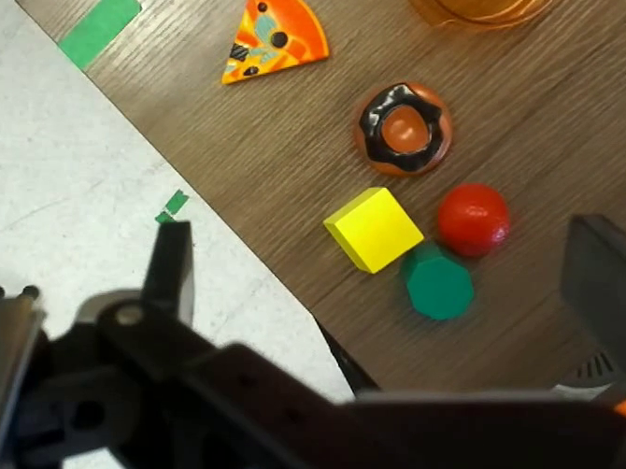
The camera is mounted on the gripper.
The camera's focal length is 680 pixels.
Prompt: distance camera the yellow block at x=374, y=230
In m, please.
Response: 0.423 meters

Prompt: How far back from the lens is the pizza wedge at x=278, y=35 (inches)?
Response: 16.6 inches

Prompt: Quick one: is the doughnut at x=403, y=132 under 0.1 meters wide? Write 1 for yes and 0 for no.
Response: 1

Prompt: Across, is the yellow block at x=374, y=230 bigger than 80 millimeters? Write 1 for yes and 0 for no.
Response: 0

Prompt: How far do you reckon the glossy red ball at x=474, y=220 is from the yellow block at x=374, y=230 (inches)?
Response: 2.3 inches

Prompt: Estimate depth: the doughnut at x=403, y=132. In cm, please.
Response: 41.5 centimeters

